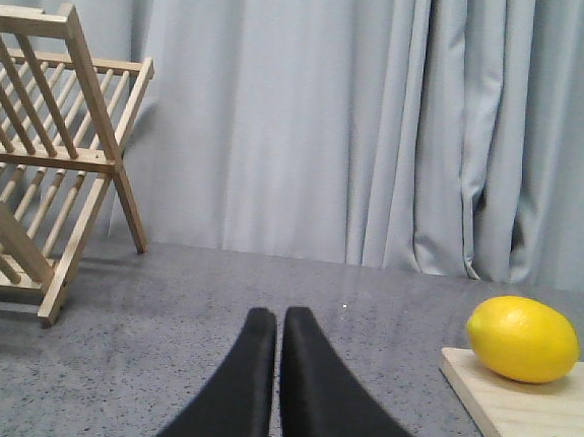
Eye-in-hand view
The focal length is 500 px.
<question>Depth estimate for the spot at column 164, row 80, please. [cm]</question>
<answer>73 cm</answer>
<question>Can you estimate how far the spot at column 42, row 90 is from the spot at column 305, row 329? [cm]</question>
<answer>44 cm</answer>
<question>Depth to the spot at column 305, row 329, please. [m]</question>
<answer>0.10 m</answer>
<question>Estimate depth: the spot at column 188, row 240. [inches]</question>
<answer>31 in</answer>
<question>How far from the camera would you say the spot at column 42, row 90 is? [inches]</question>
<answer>18 in</answer>
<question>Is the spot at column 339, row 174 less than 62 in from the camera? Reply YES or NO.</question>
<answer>YES</answer>
